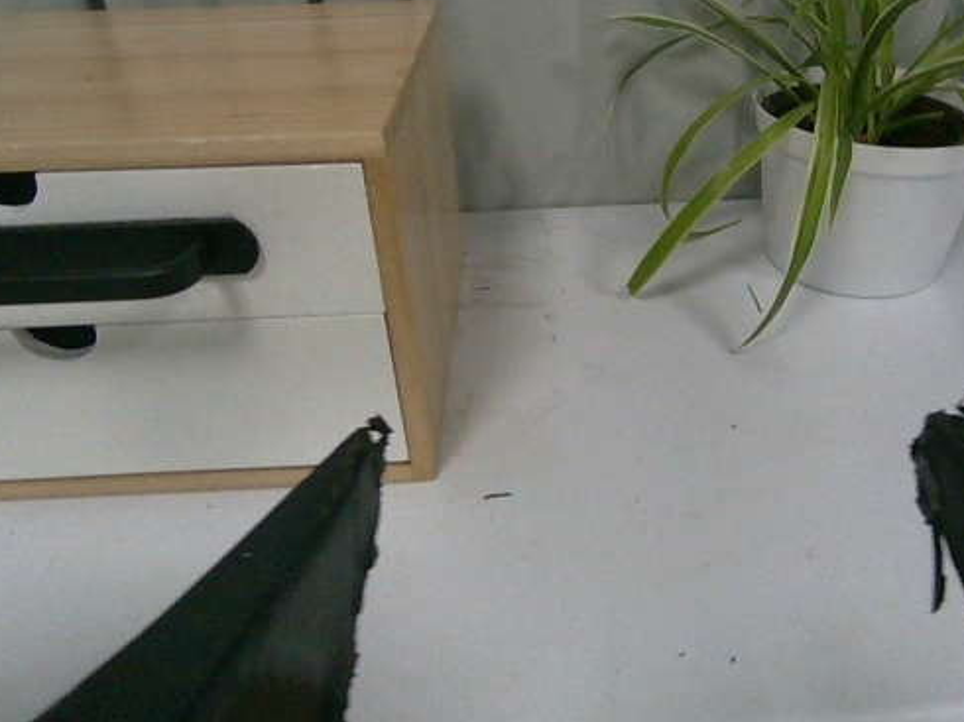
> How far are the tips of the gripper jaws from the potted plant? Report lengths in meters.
The separation between the fingertips and the potted plant measures 0.434 m.
